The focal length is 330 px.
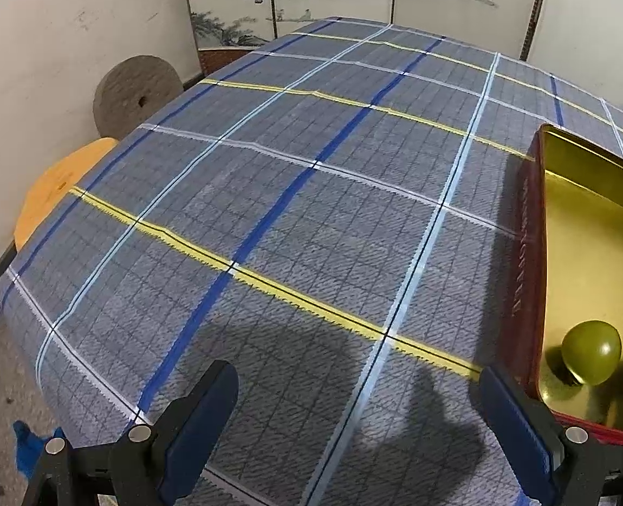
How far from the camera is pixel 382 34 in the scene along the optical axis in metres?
0.475

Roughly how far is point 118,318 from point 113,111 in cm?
138.0

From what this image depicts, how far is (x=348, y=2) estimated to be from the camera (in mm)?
937

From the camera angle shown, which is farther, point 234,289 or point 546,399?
point 234,289

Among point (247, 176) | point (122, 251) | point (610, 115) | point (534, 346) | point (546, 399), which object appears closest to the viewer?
point (534, 346)

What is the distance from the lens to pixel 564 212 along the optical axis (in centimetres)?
21.2

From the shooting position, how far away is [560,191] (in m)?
0.226

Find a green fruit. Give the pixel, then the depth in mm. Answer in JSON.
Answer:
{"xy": [591, 352], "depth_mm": 118}

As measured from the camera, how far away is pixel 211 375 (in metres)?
0.099

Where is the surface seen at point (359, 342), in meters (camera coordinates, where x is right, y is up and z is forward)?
(0.025, -0.048, 0.171)

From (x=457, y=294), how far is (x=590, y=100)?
0.489 meters

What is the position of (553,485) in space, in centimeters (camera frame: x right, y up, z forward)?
(5.3, -5.3, 4.6)

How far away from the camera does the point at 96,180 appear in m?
0.285

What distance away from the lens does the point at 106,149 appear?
619 millimetres

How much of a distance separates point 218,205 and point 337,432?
0.176 metres

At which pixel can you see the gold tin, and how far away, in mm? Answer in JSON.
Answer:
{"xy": [621, 252], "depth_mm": 184}

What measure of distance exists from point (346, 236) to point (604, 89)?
0.914 metres

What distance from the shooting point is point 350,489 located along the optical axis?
0.412ft

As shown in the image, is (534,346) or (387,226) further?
(387,226)
